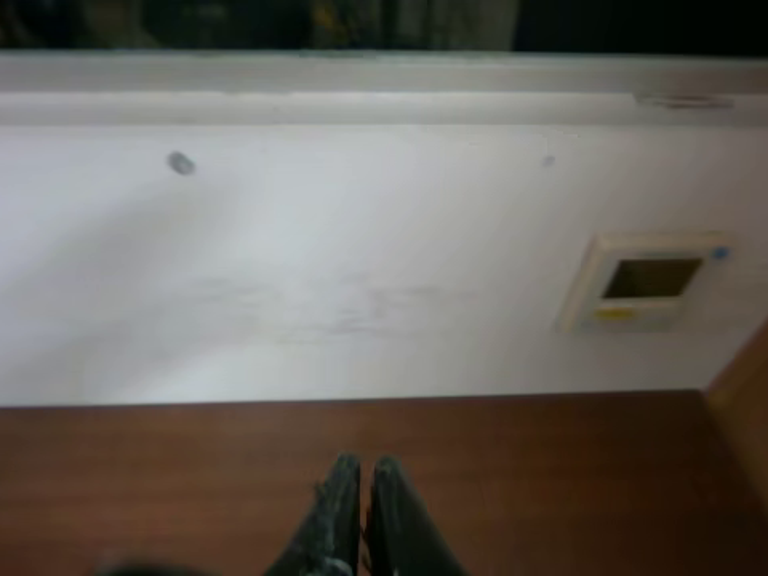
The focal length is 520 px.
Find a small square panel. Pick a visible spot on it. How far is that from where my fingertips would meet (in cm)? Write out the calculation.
Where the fingertips would meet: pixel (370, 477), depth ≈ 9.5 cm
Small square panel: pixel (648, 279), depth ≈ 48.1 cm
Forward = object depth − fingertip depth = 48.1 − 9.5 = 38.6 cm
Right of the fingertips ≈ 25.8 cm
Down from the fingertips ≈ -4.2 cm
Straight-line distance = √(forward² + right² + down²) = √(38.6² + 25.8² + (-4.2)²) = 46.6 cm
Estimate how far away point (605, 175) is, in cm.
40.8
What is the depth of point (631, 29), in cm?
38.2
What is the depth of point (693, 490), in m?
0.57
